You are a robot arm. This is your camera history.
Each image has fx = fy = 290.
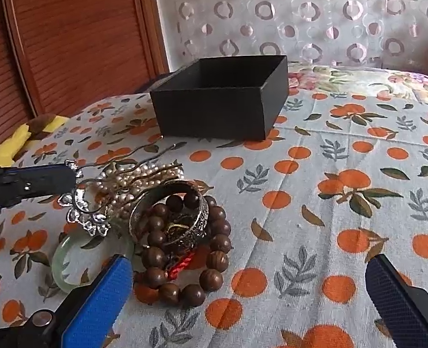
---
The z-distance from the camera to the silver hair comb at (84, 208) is 20.1cm.
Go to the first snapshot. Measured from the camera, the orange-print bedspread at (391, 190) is 19.5cm away.
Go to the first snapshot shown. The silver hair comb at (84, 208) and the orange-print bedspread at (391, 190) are 23.6cm apart.
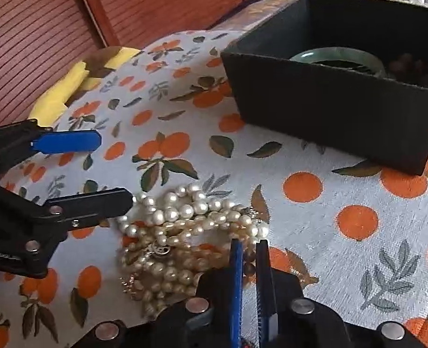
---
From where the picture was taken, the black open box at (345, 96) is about 12.6cm away.
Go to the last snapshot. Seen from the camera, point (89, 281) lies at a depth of 15.7cm.
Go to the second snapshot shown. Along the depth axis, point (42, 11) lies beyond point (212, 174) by 44.2cm.
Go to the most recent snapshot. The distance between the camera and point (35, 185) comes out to 25.0cm.
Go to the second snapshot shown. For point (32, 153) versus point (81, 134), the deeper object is point (81, 134).
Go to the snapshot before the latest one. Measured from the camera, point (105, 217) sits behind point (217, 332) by 8.5cm.
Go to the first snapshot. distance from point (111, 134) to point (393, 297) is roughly 37.2cm
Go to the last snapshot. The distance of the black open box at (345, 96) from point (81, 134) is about 20.0cm.
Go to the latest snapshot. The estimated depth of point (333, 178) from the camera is 14.9cm.
